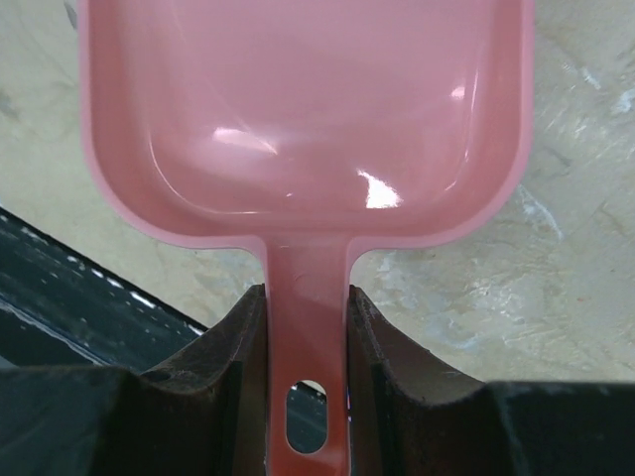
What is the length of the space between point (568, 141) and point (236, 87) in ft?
0.531

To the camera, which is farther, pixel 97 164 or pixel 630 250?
pixel 630 250

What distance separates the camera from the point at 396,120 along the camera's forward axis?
0.489ft

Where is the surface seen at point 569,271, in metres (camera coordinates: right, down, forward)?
(0.131, 0.017, 0.225)

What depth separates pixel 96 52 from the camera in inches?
5.19

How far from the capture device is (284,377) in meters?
0.129

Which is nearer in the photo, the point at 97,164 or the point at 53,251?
the point at 97,164

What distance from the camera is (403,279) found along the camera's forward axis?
0.808 feet

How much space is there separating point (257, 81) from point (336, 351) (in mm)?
93

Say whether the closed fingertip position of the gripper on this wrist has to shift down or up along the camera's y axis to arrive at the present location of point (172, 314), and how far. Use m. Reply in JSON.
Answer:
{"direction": "down", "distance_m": 0.023}

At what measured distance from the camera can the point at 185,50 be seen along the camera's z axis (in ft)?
0.474

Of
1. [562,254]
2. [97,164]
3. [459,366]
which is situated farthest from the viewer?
[459,366]

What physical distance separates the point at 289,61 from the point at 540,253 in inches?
6.48

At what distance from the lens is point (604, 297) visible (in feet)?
0.737

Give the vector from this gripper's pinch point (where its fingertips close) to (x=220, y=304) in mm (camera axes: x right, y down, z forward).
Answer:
(-59, 15, 130)

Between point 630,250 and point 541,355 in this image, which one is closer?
point 630,250

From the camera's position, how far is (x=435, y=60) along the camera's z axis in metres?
0.147

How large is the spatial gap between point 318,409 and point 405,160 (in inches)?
7.48

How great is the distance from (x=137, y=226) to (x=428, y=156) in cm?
9.8

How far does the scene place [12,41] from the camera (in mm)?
261

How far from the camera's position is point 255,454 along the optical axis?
100mm

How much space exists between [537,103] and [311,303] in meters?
0.158

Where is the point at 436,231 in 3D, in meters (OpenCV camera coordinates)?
(0.036, -0.002, 0.131)

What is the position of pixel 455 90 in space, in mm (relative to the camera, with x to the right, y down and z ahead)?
(47, -51, 149)

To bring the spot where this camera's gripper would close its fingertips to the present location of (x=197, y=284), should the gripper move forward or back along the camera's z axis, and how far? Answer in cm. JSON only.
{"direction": "forward", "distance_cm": 13.0}

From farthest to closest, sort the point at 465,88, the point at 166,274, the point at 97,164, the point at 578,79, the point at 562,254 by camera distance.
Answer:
1. the point at 166,274
2. the point at 562,254
3. the point at 578,79
4. the point at 465,88
5. the point at 97,164

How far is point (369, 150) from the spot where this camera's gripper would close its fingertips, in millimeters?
62
